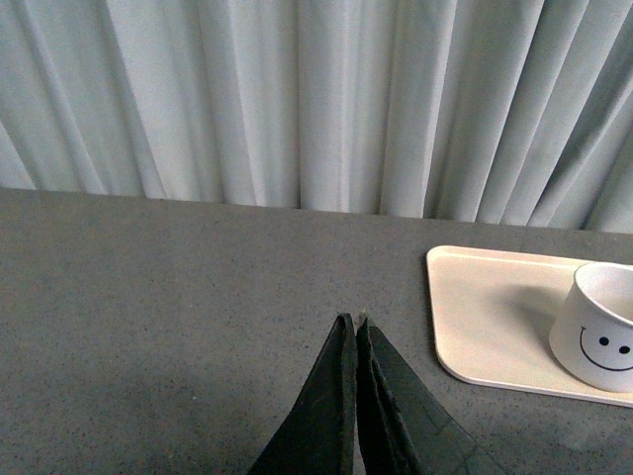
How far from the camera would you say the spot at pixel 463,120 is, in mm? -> 550mm, roughly.
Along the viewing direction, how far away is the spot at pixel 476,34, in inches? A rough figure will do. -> It's roughly 19in from the lens.
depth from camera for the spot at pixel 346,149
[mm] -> I'd estimate 584mm.
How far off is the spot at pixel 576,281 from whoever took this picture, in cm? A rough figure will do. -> The camera is 35cm from the spot at pixel 576,281.
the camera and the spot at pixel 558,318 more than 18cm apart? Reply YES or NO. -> YES
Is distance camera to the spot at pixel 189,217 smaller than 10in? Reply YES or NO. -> NO
